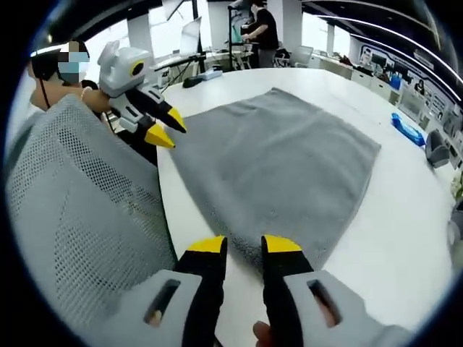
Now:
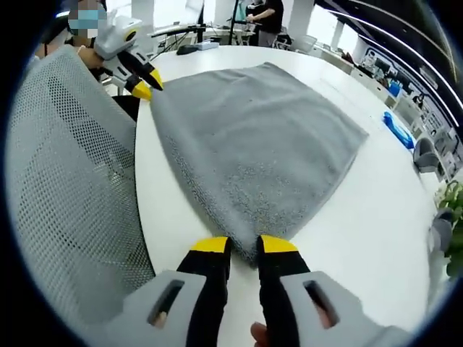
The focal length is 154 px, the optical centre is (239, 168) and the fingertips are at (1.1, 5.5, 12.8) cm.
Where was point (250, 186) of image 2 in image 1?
[278, 226]
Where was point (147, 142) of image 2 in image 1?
[174, 191]
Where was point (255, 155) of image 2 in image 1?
[278, 193]
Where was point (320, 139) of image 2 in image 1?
[336, 164]
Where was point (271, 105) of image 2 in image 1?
[286, 136]
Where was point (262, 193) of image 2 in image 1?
[289, 232]
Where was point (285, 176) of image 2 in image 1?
[308, 210]
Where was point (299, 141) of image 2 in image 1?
[317, 171]
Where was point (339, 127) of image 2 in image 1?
[352, 145]
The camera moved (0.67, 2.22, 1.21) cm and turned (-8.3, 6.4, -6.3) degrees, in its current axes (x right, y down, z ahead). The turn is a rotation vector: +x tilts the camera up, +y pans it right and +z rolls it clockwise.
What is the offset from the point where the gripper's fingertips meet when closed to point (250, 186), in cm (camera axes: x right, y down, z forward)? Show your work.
In image 1: (278, 226)
Lens distortion: too large to triangulate
Estimated depth ~ 15.0 cm
Right of the camera = (x - centre x) * depth / focal length = (250 - 239) * 15.0 / 154 = 1.1 cm
Down from the camera = (y - centre y) * depth / focal length = (186 - 168) * 15.0 / 154 = 1.8 cm
From the fingertips = (right, down, depth) - fingertips = (1.1, 1.8, 15.0) - (1.1, 5.5, 12.8) = (0.0, -3.7, 2.2) cm
Would the fingertips close on that exact spot? no
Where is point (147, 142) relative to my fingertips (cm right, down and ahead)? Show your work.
In image 1: (174, 191)
Lens distortion: too large to triangulate
Estimated depth ~ 17.5 cm
Right of the camera ~ -12.1 cm
Down from the camera ~ -3.4 cm
From the fingertips = (right, down, depth) - fingertips = (-12.1, -3.4, 17.5) - (1.1, 5.5, 12.8) = (-13.2, -8.9, 4.7) cm
Would the fingertips close on that exact spot? no
